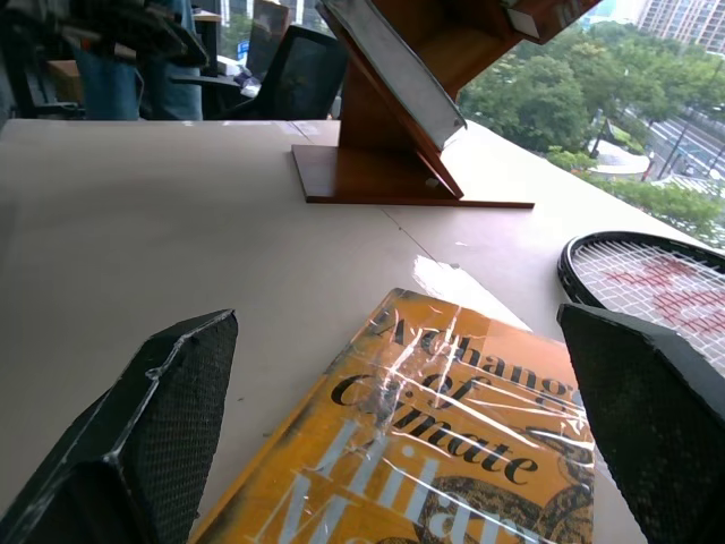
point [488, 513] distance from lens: 19 cm
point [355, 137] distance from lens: 59 cm
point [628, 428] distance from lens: 8 cm
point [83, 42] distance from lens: 34 cm
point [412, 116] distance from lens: 43 cm
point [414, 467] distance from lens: 20 cm
